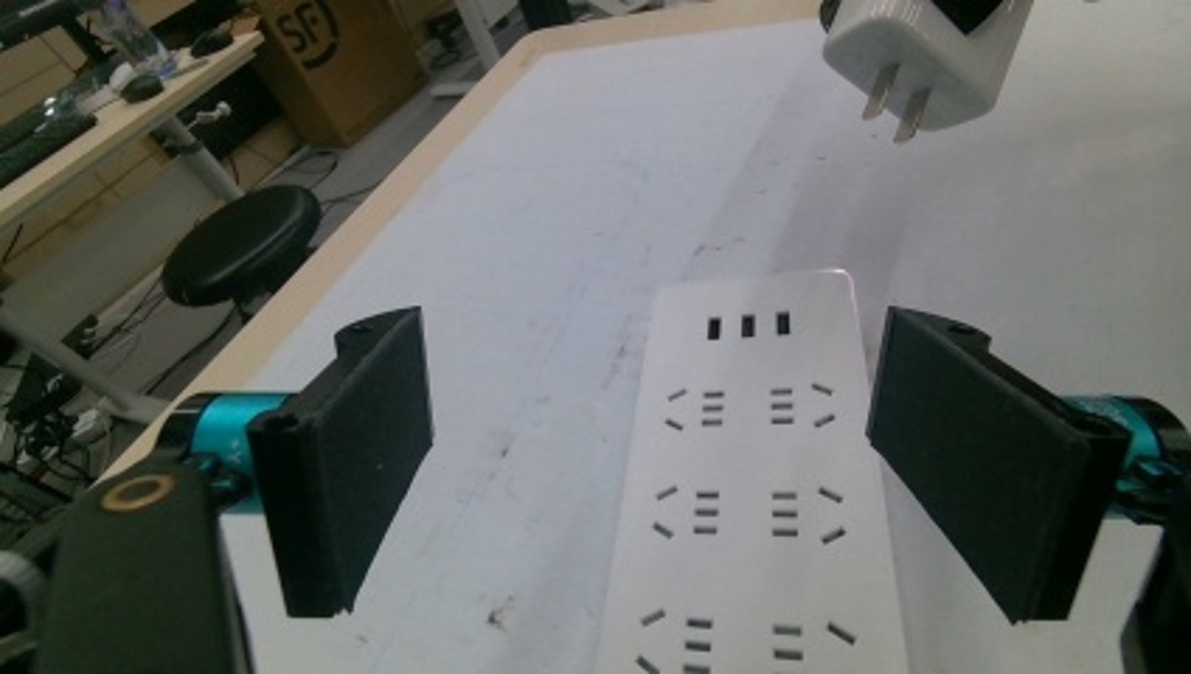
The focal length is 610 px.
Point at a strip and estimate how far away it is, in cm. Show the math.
Pixel: (759, 476)
Endpoints: (627, 471), (877, 471)
Apparent size = 877 - 627 = 250 px
Actual size ≈ 8.4 cm
Distance = focal length × actual size / apparent size = 610 × 8.4 / 250 = 20.5 cm
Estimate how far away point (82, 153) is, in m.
1.093
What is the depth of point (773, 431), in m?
0.217
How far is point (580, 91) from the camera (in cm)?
52.5
